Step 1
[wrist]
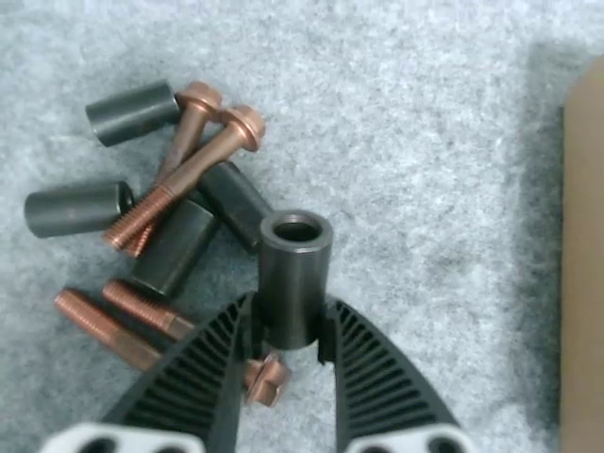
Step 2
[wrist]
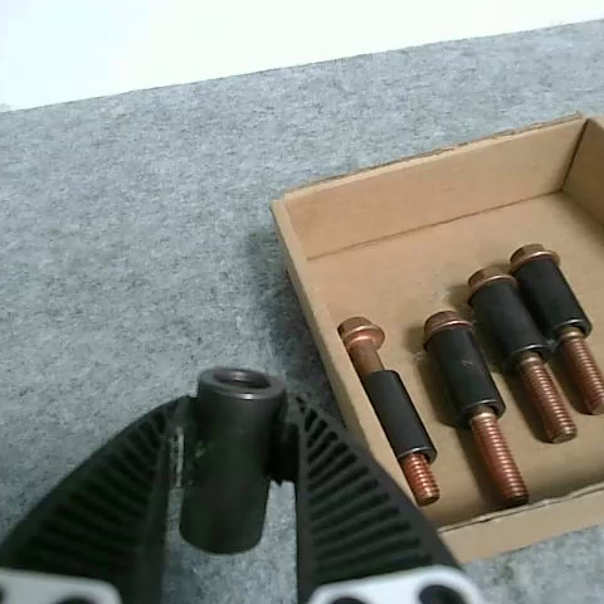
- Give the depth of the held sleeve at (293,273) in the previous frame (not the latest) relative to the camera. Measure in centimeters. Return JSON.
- {"estimate_cm": 10.7}
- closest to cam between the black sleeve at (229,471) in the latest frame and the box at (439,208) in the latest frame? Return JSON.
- {"estimate": "black sleeve"}
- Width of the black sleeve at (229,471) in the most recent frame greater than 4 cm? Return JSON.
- {"estimate": false}
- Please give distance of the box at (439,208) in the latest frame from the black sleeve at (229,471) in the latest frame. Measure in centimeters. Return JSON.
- {"estimate_cm": 19.1}
